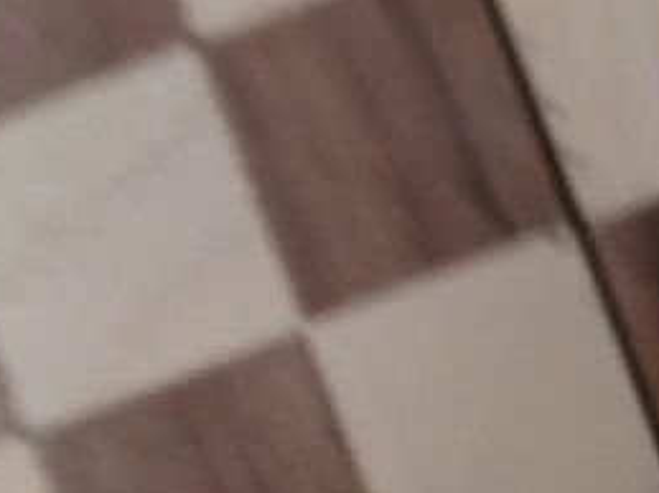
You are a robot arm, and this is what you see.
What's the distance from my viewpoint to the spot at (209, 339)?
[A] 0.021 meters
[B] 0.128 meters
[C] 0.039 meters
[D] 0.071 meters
[B] 0.128 meters
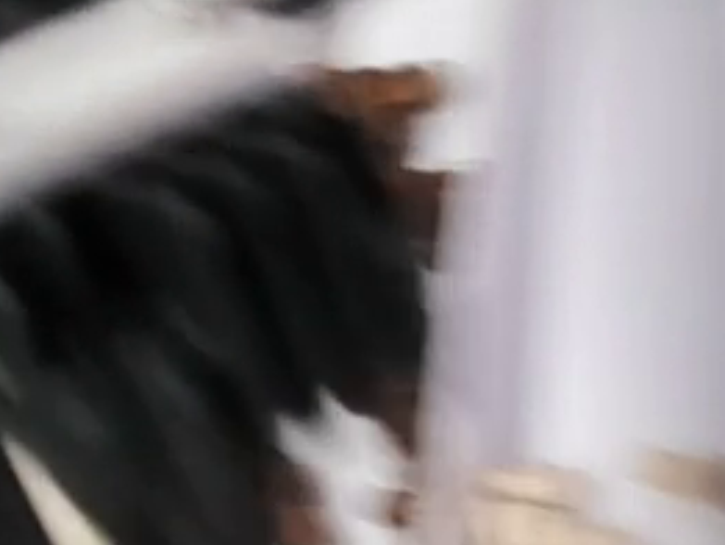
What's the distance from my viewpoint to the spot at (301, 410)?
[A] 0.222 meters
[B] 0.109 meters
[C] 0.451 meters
[B] 0.109 meters
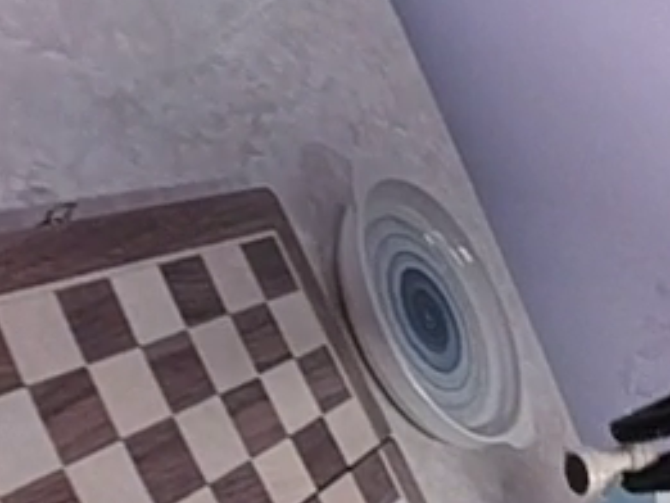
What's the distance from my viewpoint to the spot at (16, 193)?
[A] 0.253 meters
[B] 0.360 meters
[B] 0.360 meters
